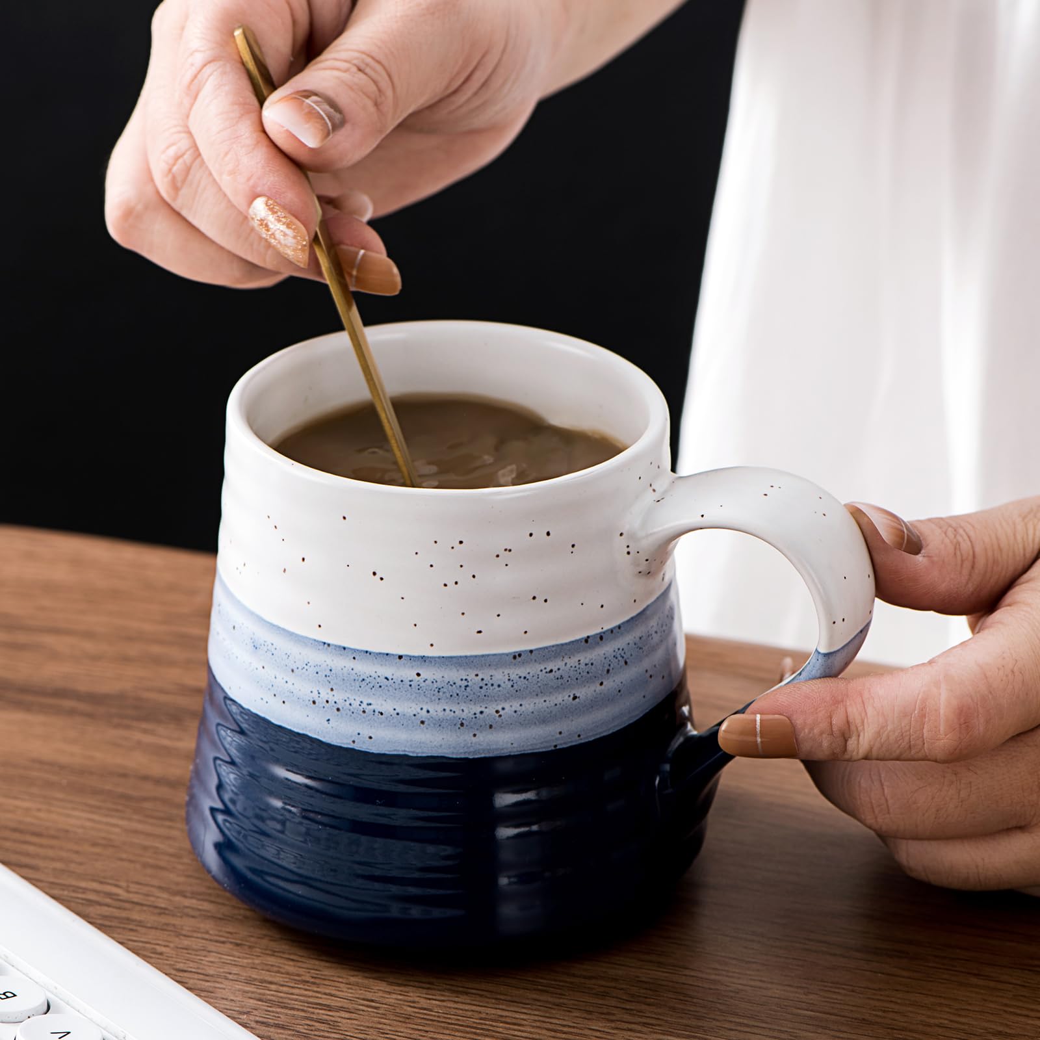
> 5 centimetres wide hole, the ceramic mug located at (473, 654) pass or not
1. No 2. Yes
1. No
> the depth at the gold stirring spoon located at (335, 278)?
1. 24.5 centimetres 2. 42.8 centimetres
2. 42.8 centimetres
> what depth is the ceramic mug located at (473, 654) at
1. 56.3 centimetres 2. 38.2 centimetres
2. 38.2 centimetres
